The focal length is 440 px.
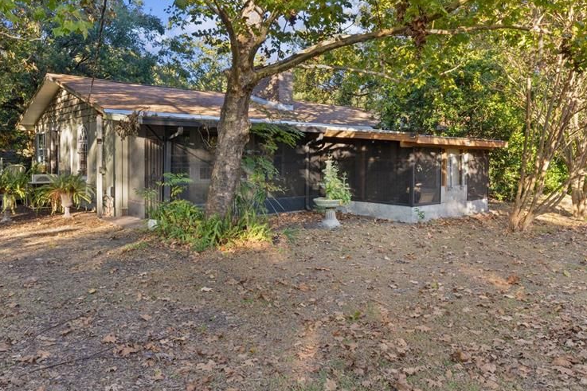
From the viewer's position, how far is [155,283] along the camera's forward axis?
18.0 ft

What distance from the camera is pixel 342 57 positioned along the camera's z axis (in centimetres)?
910

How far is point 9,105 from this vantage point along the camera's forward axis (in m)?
17.2

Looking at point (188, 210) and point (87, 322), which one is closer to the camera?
point (87, 322)

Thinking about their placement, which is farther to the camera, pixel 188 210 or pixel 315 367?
pixel 188 210

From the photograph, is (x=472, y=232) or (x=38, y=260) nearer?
(x=38, y=260)

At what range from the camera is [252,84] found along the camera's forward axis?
23.0ft

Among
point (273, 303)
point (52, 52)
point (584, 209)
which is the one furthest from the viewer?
point (52, 52)

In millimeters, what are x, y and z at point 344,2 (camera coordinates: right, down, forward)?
(706, -2685, 5982)

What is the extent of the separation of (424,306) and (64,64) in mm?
16311

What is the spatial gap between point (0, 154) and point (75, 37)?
5.49m

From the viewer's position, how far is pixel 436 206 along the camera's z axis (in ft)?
40.2

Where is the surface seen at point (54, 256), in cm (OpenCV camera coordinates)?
(-376, 95, 687)

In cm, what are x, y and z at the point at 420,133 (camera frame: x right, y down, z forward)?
(401, -199, 1401)

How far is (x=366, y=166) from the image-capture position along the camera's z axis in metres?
12.3

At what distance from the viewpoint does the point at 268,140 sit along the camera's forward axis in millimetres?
10303

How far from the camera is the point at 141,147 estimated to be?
32.7 feet

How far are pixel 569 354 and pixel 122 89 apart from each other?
11552 mm

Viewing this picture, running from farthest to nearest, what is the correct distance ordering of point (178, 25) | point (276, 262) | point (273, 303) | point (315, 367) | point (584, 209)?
point (584, 209) → point (178, 25) → point (276, 262) → point (273, 303) → point (315, 367)

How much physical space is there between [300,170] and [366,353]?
29.4 feet

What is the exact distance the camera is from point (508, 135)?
14799 mm

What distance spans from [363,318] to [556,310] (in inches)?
88.2

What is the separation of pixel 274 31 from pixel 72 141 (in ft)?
26.4
